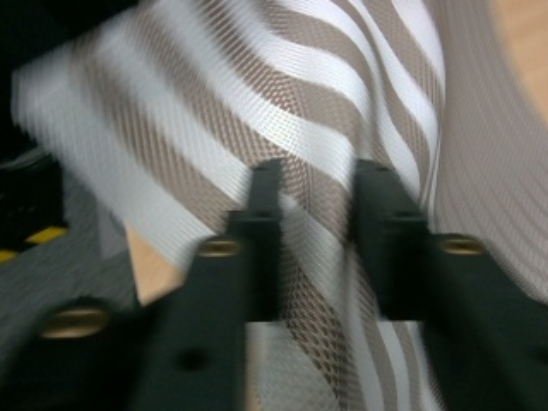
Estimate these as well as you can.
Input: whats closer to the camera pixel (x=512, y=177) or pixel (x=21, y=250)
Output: pixel (x=512, y=177)
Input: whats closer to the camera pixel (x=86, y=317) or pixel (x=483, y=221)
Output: pixel (x=86, y=317)
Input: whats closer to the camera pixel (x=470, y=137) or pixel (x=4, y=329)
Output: pixel (x=470, y=137)
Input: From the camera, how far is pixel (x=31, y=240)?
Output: 115.4 centimetres
